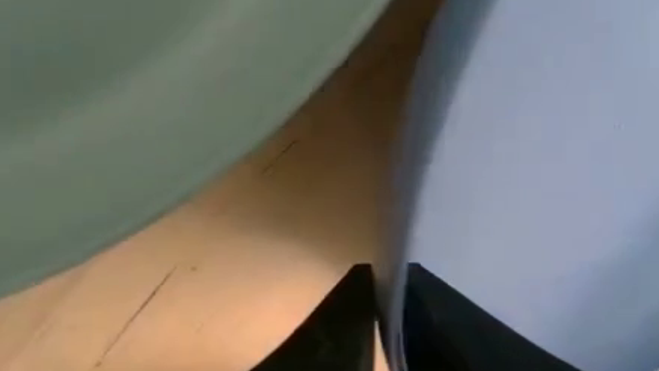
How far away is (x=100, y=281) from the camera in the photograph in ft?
0.299

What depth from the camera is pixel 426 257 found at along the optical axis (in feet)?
0.374

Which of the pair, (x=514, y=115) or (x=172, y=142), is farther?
(x=514, y=115)

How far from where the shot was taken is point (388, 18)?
9.0 cm

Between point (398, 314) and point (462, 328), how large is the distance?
0.084 ft

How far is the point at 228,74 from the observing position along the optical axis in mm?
74

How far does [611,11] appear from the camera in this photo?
101mm

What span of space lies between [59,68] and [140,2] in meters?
0.014

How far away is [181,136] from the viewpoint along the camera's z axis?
0.241ft

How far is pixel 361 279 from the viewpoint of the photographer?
0.309ft

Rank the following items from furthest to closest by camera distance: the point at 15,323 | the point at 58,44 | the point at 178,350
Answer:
the point at 178,350 > the point at 15,323 > the point at 58,44

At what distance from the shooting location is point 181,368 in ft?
0.368

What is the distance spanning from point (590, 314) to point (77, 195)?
0.154m

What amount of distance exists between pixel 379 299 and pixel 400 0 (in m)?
0.057

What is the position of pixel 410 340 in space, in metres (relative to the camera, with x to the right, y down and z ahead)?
(0.016, 0.030, 0.093)

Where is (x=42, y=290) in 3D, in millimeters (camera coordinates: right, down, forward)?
(-51, 19, 87)

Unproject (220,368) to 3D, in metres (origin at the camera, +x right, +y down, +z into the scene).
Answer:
(-0.026, 0.045, 0.118)

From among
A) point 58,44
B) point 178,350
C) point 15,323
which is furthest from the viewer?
point 178,350

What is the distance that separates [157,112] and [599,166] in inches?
4.32

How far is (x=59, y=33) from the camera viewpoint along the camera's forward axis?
0.211ft

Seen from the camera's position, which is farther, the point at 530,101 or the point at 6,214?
the point at 530,101

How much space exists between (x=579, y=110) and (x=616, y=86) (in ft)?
0.035

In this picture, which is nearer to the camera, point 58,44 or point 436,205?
point 58,44
